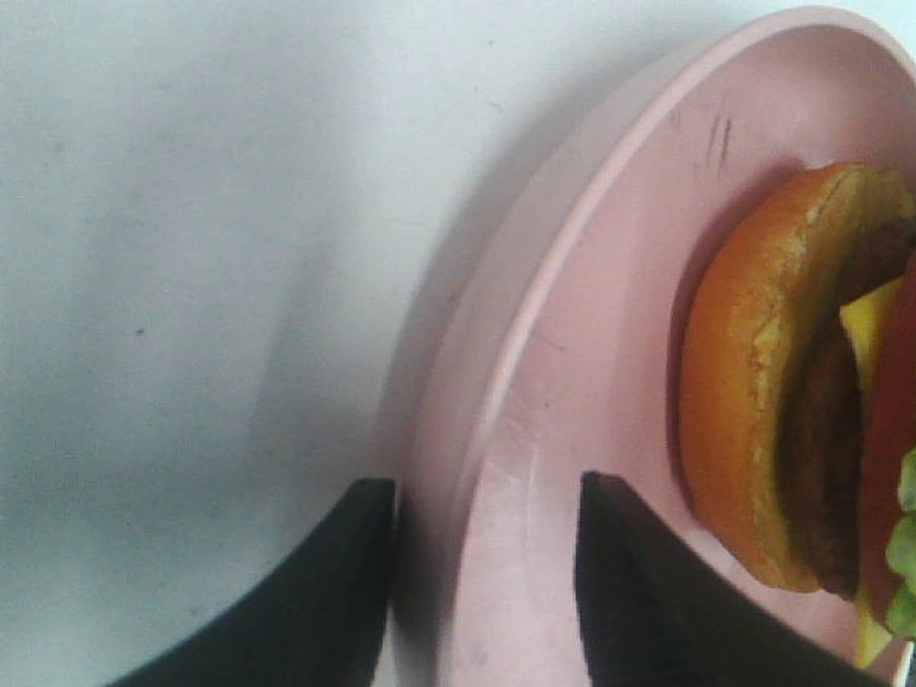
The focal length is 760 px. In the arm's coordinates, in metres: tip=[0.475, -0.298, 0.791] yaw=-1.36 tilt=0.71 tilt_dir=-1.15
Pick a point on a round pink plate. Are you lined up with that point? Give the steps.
Round pink plate: at (608, 291)
Going straight down, the gripper lands at: (376, 470)
Error right in the image ≈ 0.047 m
Error up in the image ≈ 0.031 m
Image right, in the arm's axes = (cos(yaw), sin(yaw)) = (cos(-1.36), sin(-1.36)) = (0.209, -0.978)
Image up, in the arm's axes = (-sin(yaw), cos(yaw)) = (0.978, 0.209)
Move = error right * image right + error up * image up = 0.047 * (0.209, -0.978) + 0.031 * (0.978, 0.209) = (0.040, -0.039) m
Target = tip + move = (0.475, -0.298) + (0.040, -0.039) = (0.515, -0.337) m
Length of the move = sqrt(0.040^2 + (-0.039)^2) = 0.056 m
Lined up (within 0.02 m)? 0.056 >= 0.02, so no
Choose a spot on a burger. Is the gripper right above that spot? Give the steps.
Burger: at (828, 395)
Going straight down, the gripper lands at: (376, 470)
Error right in the image ≈ 0.071 m
Error up in the image ≈ 0.012 m
Image right, in the arm's axes = (cos(yaw), sin(yaw)) = (cos(-1.36), sin(-1.36)) = (0.209, -0.978)
Image up, in the arm's axes = (-sin(yaw), cos(yaw)) = (0.978, 0.209)
Move = error right * image right + error up * image up = 0.071 * (0.209, -0.978) + 0.012 * (0.978, 0.209) = (0.027, -0.067) m
Target = tip + move = (0.475, -0.298) + (0.027, -0.067) = (0.502, -0.365) m
Length of the move = sqrt(0.027^2 + (-0.067)^2) = 0.072 m
Lined up (within 0.02 m)? 0.072 >= 0.02, so no
